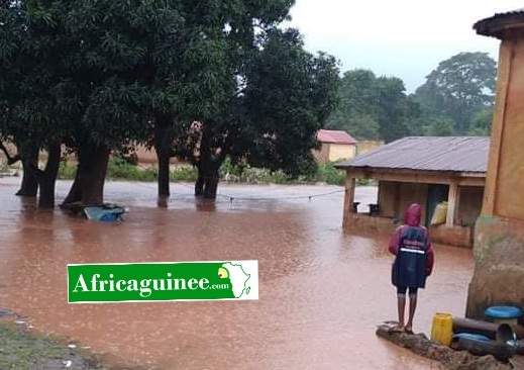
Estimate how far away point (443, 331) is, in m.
7.223
